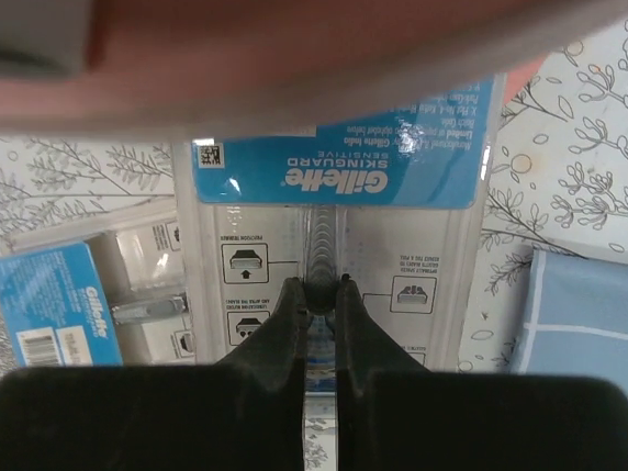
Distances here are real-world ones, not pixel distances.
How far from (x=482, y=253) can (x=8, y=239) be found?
0.907ft

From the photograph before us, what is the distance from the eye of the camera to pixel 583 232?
0.196 metres

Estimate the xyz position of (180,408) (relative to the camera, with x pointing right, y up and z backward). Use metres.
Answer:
(-0.010, -0.013, -0.032)

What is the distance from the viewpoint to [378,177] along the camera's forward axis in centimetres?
12.1

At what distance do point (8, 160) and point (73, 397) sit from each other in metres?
0.285

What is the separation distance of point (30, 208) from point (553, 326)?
293 millimetres

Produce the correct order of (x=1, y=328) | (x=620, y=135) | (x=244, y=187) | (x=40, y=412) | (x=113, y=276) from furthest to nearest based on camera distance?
(x=1, y=328) → (x=113, y=276) → (x=620, y=135) → (x=244, y=187) → (x=40, y=412)

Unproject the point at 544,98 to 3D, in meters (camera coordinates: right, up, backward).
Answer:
(0.105, 0.063, -0.192)

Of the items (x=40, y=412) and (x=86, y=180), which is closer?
(x=40, y=412)

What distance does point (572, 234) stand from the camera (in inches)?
7.78

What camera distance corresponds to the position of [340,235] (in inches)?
5.86

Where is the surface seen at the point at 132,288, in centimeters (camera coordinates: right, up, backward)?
(-10.4, -3.0, -24.9)

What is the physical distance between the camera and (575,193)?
0.195 m

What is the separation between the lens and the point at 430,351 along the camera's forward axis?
0.576ft

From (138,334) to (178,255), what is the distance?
55 millimetres

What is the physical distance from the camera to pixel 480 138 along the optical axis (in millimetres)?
118

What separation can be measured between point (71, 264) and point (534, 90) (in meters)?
0.247

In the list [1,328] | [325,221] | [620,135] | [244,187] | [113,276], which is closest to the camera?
[244,187]

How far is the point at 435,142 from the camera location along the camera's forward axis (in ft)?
0.387

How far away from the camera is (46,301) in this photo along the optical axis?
0.242 meters

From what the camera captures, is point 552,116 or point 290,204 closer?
point 290,204

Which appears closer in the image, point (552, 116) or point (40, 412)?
point (40, 412)

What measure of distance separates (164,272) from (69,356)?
0.070 metres
